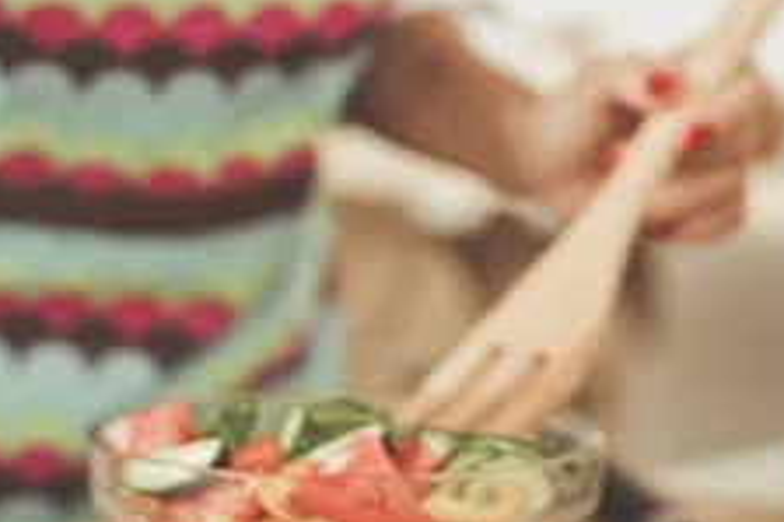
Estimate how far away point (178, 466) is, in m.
0.801
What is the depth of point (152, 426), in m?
0.847
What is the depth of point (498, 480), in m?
0.788
